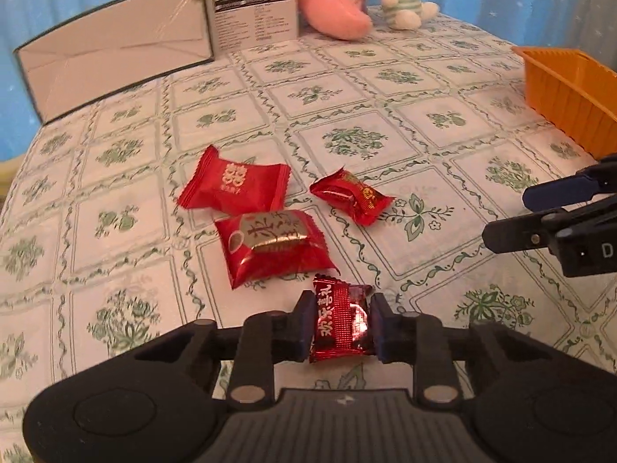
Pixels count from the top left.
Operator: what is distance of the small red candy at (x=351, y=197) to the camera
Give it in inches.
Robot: 8.2 inches from the camera.
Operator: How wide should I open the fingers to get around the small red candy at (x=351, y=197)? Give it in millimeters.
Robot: Roughly 24 millimeters.
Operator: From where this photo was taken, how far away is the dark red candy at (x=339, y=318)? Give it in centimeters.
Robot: About 14.0 centimeters.
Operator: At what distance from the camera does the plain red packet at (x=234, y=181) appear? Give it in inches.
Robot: About 7.9 inches from the camera.
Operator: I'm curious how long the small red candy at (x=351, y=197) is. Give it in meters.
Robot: It's about 0.044 meters long.
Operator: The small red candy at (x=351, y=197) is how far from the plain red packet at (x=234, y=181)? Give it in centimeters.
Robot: Roughly 7.5 centimeters in a straight line.
